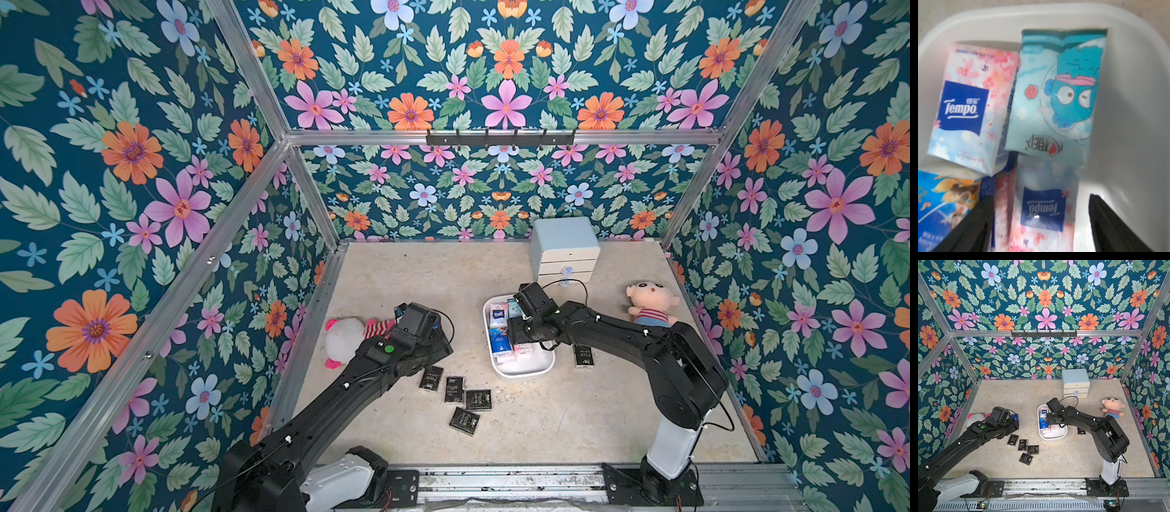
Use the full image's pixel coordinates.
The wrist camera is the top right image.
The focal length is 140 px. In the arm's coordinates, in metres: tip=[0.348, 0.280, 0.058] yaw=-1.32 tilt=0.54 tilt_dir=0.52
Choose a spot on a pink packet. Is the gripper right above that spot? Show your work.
Pink packet: at (1043, 209)
Spot straight below the gripper: (1038, 196)
Error right in the image ≈ 0.004 m
Error up in the image ≈ -0.008 m
Image right, in the arm's axes = (cos(yaw), sin(yaw)) = (cos(-1.32), sin(-1.32)) = (0.248, -0.969)
Image up, in the arm's axes = (-sin(yaw), cos(yaw)) = (0.969, 0.248)
Move = error right · image right + error up · image up = 0.004 · (0.248, -0.969) + (-0.008) · (0.969, 0.248) = (-0.007, -0.006) m
Target = tip + move = (0.348, 0.280) + (-0.007, -0.006) = (0.341, 0.274) m
Length of the move = √((-0.007)² + (-0.006)²) = 0.009 m
Lined up (within 0.02 m)? 0.009 < 0.02, so yes
